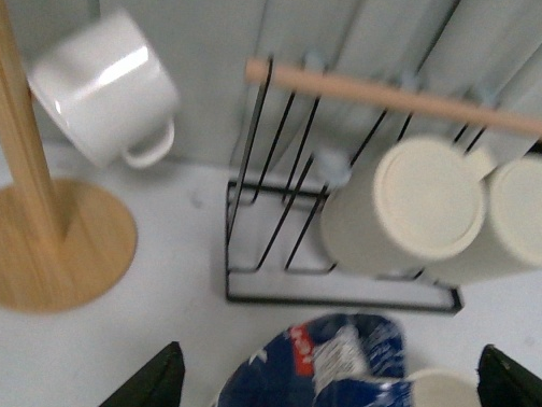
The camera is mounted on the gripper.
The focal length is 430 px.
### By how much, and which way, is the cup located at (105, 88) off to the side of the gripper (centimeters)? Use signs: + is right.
-10.7

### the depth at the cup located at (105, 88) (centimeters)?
23.7

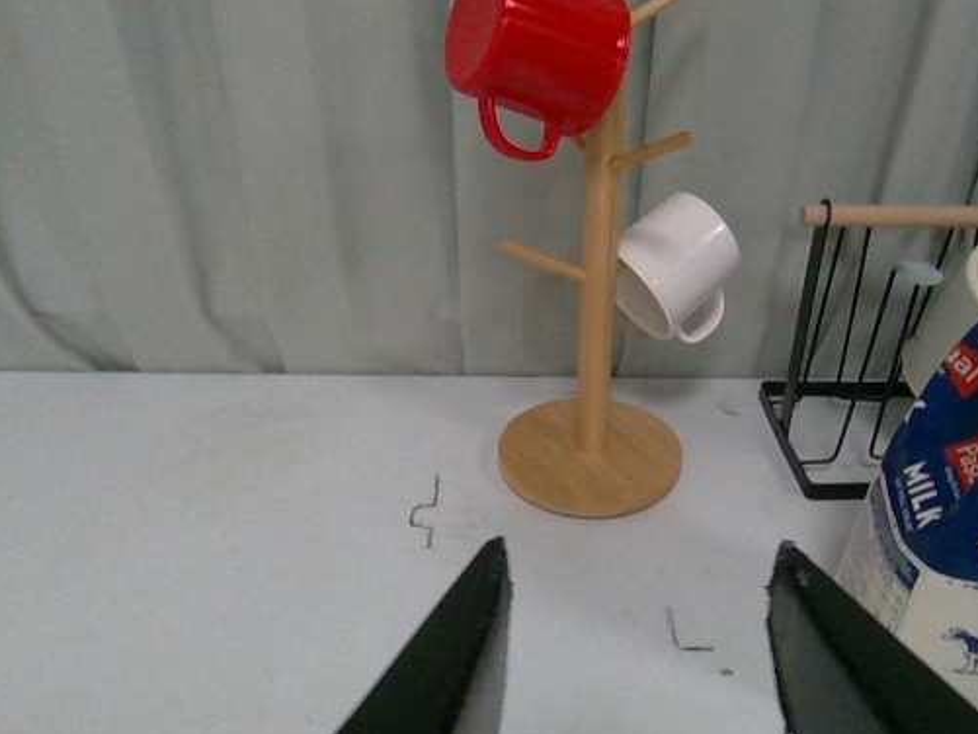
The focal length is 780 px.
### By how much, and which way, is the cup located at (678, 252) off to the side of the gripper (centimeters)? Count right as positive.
6.6

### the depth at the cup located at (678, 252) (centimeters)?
46.6

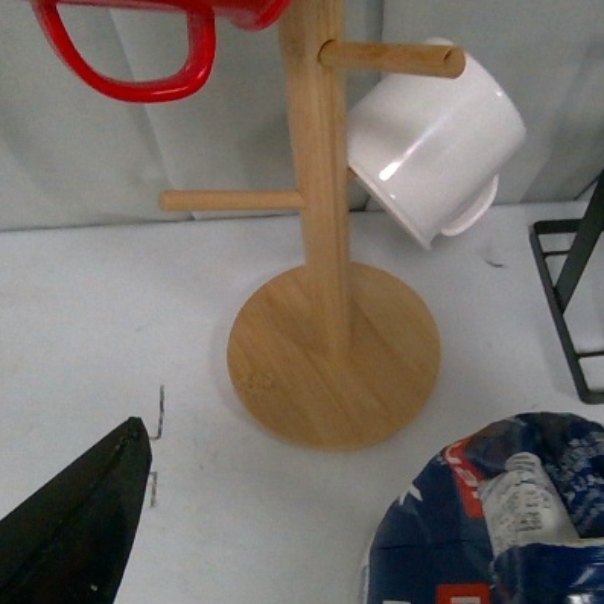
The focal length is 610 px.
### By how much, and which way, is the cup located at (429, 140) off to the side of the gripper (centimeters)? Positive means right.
3.2

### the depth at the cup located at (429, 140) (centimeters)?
24.5

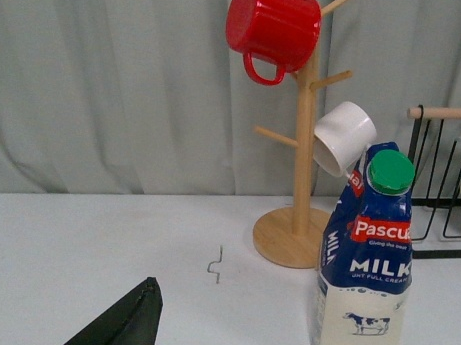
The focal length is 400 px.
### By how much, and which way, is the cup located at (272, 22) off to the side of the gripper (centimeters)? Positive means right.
-1.5

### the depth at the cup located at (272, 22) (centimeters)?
35.2

